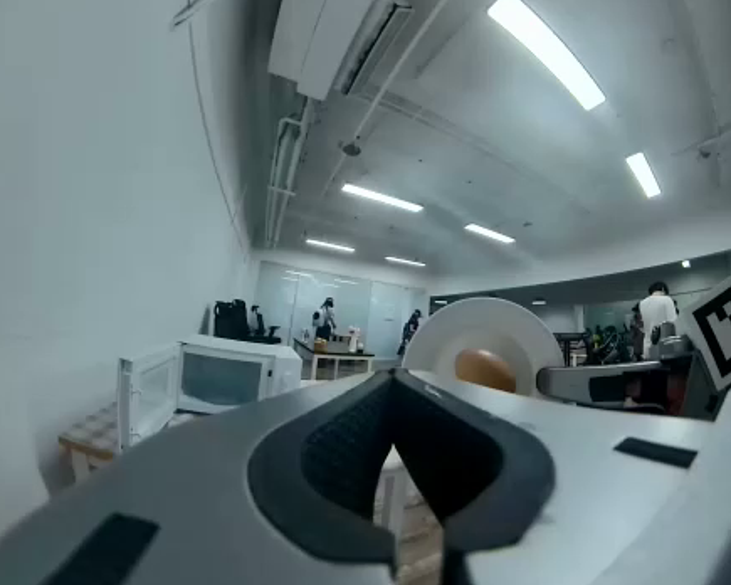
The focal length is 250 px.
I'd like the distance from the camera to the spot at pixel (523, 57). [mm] 1334 millimetres
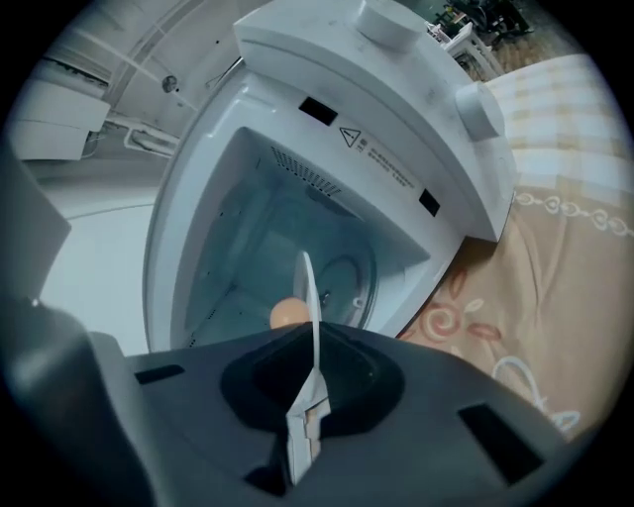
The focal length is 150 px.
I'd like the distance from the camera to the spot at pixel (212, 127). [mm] 87 millimetres
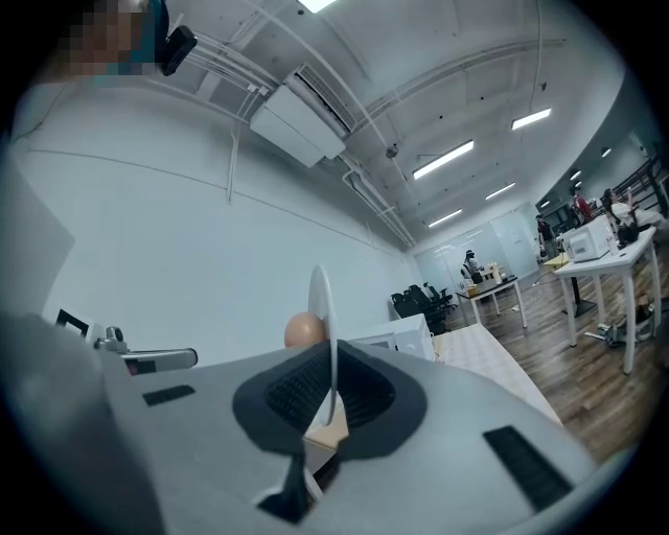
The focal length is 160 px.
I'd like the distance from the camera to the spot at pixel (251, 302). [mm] 833 millimetres
